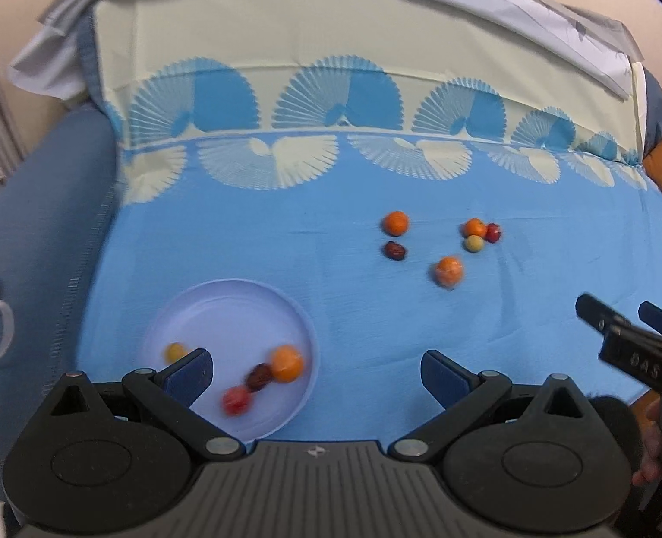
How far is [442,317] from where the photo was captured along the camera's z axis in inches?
15.22

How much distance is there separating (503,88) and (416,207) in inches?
17.37

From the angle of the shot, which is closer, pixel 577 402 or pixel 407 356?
pixel 577 402

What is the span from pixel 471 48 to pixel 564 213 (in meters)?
0.410

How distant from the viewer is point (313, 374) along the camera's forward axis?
12.09 inches

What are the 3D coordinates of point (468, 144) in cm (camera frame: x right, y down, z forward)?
(32.6, -29.3, 66.8)

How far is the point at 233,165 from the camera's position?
22.04 inches

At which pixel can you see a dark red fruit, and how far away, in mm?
[395,251], 436 mm

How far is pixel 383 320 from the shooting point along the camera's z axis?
0.383m

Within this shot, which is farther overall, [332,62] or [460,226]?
[332,62]

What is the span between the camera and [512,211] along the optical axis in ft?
1.731

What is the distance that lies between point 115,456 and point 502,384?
0.348 ft

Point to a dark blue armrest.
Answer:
[35,228]

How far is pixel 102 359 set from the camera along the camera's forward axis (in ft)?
1.014

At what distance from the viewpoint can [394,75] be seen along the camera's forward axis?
22.35 inches

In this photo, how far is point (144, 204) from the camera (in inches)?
19.39

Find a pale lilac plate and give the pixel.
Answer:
[190,306]

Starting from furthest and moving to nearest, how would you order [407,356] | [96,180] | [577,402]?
[96,180], [407,356], [577,402]

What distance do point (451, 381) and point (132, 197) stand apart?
0.595m

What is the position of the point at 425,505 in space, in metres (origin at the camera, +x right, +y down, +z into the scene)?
(0.017, 0.041, 0.043)
